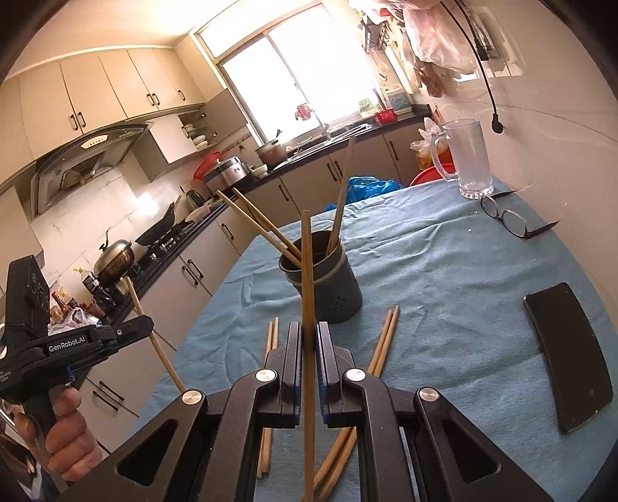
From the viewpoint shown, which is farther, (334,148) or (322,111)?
(322,111)

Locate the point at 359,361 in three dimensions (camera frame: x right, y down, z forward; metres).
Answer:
(0.061, 0.106, 0.247)

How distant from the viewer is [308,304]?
12.0 centimetres

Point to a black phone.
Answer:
(570, 367)

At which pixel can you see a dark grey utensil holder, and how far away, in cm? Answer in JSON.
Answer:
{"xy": [325, 288], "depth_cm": 27.4}

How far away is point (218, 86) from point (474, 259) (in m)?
2.353

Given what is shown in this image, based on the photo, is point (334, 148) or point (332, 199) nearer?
point (334, 148)

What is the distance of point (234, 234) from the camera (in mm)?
1555

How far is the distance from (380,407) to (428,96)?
144.4 centimetres

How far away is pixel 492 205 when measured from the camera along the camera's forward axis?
1.046ft

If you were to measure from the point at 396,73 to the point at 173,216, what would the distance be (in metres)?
1.822

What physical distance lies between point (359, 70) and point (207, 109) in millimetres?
1412

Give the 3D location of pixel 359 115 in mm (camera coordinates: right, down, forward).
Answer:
(455, -1259, 1644)

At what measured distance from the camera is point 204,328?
0.453m

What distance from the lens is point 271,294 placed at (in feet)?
1.448

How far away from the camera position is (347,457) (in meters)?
0.159

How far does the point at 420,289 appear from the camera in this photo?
284 millimetres

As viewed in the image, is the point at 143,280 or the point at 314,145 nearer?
the point at 143,280

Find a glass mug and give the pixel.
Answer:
[469,158]

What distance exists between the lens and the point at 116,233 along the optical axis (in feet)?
4.021

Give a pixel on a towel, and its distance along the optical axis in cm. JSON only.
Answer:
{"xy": [238, 351], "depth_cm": 35.2}
